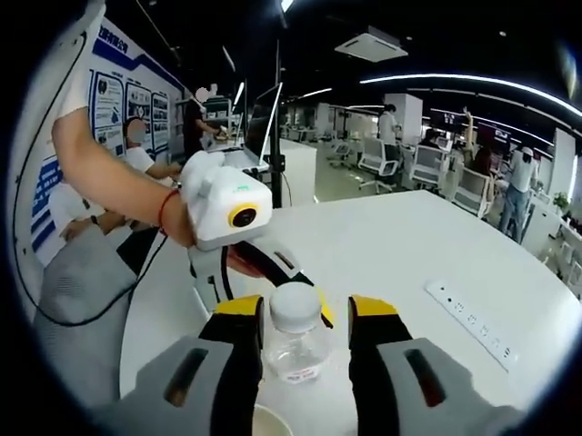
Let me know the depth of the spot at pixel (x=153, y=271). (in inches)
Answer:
12.5
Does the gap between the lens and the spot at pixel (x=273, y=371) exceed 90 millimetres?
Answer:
Yes.
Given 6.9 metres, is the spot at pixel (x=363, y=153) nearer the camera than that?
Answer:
Yes.
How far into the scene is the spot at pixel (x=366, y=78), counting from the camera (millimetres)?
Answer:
4220
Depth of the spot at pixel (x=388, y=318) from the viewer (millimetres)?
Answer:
83
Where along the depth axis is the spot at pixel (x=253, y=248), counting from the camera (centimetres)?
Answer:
18.8
